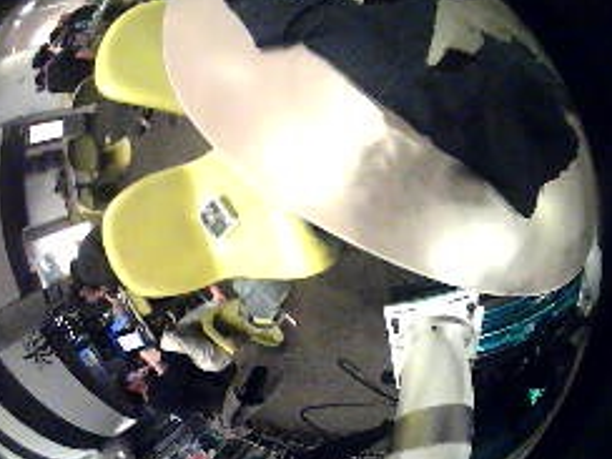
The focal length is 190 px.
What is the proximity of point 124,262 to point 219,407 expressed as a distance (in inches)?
33.68

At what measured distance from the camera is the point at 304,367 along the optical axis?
138.3cm

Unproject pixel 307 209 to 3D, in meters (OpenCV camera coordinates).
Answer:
(0.002, -0.020, 0.184)

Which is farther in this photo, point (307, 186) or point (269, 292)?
point (269, 292)

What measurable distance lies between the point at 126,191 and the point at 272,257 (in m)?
0.55

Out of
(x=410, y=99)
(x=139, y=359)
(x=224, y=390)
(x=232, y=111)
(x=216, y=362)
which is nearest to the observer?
(x=410, y=99)

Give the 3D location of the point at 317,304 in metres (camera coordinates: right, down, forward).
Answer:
(0.085, 0.491, 1.185)

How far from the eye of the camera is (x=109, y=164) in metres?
1.43

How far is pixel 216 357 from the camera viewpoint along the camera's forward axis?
2.839ft

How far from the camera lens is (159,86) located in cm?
28.4

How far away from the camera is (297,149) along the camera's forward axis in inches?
6.72

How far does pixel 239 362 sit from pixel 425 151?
1.22 meters

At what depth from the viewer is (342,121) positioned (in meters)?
0.15

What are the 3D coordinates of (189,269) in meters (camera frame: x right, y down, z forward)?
(-0.438, 0.153, 0.613)

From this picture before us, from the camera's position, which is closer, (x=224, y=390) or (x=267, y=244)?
(x=267, y=244)

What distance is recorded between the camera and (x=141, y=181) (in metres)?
0.47

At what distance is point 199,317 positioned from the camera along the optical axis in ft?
3.53

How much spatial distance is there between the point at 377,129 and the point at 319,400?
214.8cm

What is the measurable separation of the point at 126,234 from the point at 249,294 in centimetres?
78.2

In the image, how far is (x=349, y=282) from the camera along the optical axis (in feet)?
3.51

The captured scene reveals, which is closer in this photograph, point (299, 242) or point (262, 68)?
point (262, 68)

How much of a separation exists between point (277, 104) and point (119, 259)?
2.203 ft

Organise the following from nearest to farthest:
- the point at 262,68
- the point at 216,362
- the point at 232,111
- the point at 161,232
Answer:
the point at 262,68 < the point at 232,111 < the point at 161,232 < the point at 216,362
